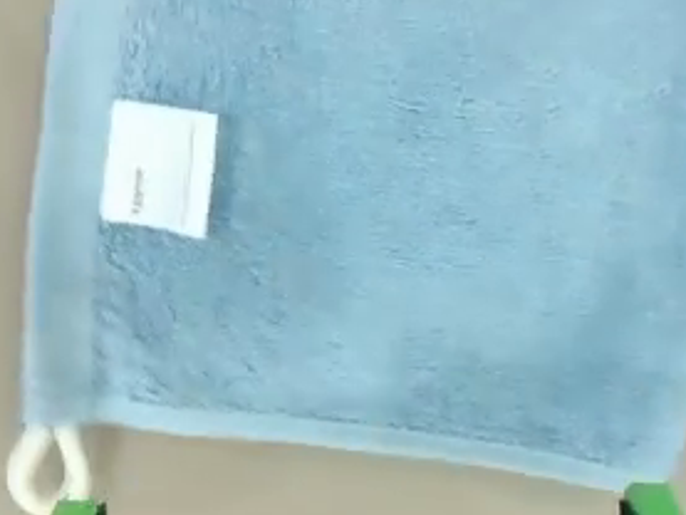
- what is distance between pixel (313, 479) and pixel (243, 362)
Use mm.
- 41 millimetres
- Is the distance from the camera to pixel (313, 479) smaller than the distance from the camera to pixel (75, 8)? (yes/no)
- No
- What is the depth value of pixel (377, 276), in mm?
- 238 millimetres
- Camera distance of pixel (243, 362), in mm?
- 242 millimetres
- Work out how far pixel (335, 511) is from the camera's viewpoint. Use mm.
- 256 millimetres
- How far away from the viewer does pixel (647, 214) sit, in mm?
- 239 millimetres
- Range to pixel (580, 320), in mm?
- 246 millimetres
